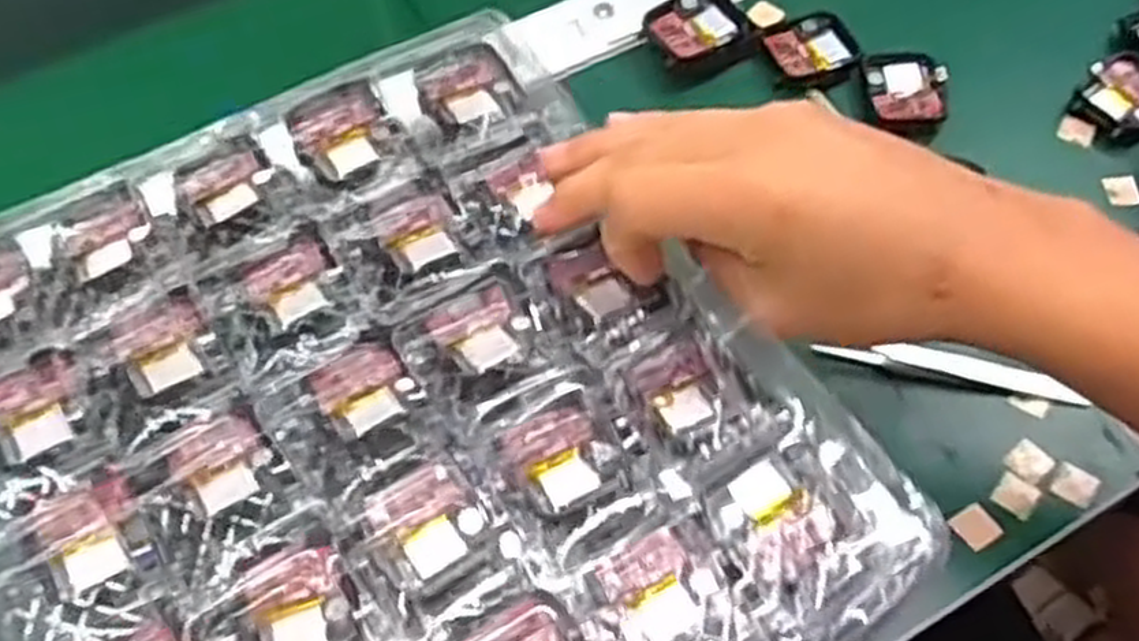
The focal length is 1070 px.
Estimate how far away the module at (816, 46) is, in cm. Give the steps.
Opposite edges: (762, 50), (860, 51)
Physical span ≈ 4.8 cm
Apparent span = √((860 − 762)² + (51 − 50)²) = 98 px
Distance = focal length × physical span ÷ apparent span = 1070 × 4.8 ÷ 98 = 52.4 cm
